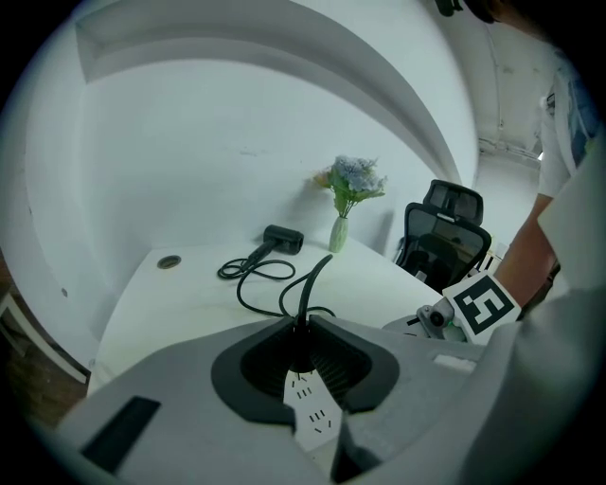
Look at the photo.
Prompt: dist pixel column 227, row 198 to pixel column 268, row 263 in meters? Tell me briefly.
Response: Straight line: 0.241 metres.

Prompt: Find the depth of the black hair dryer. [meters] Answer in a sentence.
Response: I'd say 0.437 metres.

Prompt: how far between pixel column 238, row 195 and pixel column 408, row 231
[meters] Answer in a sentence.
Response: They're about 1.011 metres apart.

